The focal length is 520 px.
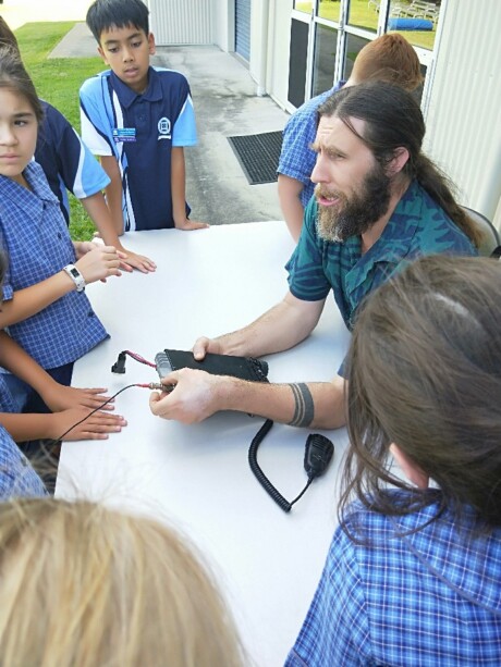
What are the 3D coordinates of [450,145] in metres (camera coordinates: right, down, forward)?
(1.17, -1.10, 3.01)

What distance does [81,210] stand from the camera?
4566mm

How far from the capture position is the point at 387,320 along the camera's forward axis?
0.69 m

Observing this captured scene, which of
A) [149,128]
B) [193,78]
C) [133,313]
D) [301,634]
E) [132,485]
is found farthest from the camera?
[193,78]

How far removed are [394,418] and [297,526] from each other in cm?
48

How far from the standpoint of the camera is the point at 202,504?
107 cm

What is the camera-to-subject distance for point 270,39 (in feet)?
22.7

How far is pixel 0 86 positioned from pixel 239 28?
32.9 feet

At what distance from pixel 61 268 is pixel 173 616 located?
123 centimetres

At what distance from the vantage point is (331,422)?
4.12 feet

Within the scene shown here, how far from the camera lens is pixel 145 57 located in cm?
215

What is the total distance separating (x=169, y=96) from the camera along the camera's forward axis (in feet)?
7.41

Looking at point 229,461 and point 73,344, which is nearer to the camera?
point 229,461

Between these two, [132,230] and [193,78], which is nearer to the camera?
[132,230]

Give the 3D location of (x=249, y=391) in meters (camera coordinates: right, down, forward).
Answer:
(0.00, 0.14, 1.23)

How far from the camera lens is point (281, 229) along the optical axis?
226 centimetres

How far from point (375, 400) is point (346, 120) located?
0.99m

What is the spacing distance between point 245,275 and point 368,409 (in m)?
1.22

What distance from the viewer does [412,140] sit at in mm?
1419

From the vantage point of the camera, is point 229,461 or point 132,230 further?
point 132,230

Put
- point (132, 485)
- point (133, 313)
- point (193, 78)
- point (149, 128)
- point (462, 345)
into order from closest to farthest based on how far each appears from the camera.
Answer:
point (462, 345) < point (132, 485) < point (133, 313) < point (149, 128) < point (193, 78)

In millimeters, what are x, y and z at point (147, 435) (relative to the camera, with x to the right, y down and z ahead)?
(-245, 244, 1227)

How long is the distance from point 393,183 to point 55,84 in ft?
26.2
